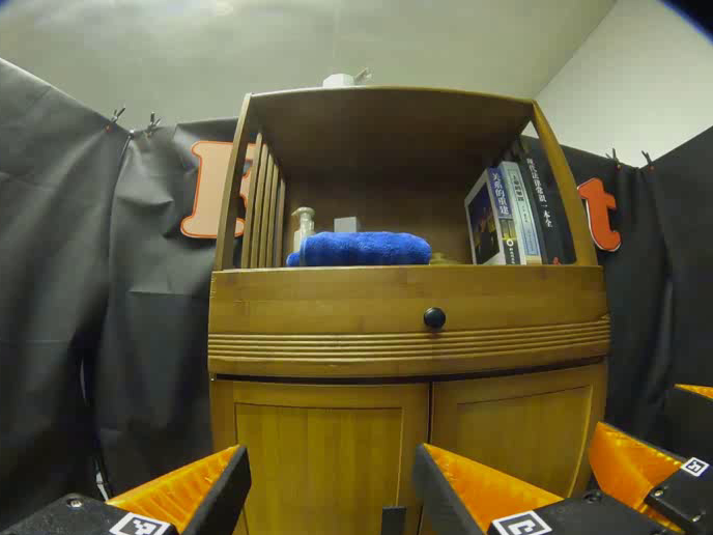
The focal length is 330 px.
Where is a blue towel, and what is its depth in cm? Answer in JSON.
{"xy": [362, 249], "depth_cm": 41.5}
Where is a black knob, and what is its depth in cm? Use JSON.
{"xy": [434, 317], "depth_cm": 35.0}
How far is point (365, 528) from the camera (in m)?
0.34
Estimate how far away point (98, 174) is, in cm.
71.0
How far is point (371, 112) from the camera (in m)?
0.58
